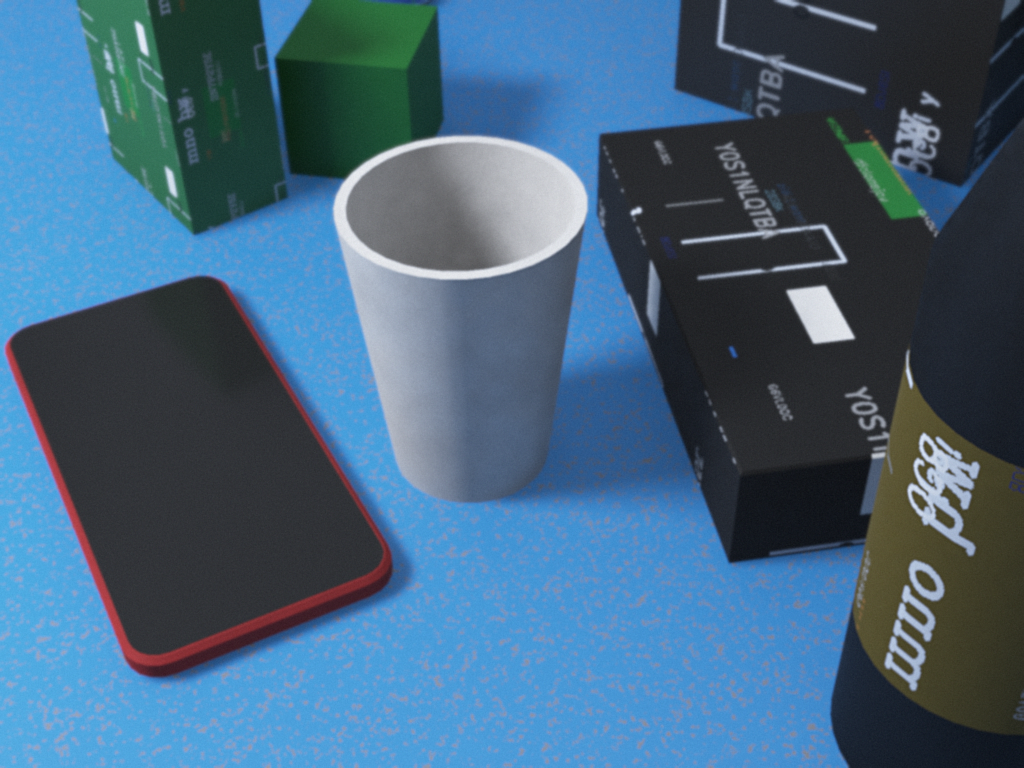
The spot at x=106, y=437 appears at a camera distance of 42 cm.
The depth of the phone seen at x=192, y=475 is 41 cm.
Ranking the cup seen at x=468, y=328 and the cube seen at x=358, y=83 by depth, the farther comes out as the cube.
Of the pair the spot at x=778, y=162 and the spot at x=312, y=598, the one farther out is the spot at x=778, y=162.
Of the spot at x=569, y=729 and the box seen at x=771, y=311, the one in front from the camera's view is the spot at x=569, y=729.
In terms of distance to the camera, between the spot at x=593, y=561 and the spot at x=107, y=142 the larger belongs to the spot at x=107, y=142.
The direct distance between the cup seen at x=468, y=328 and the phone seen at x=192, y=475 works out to 10 cm.
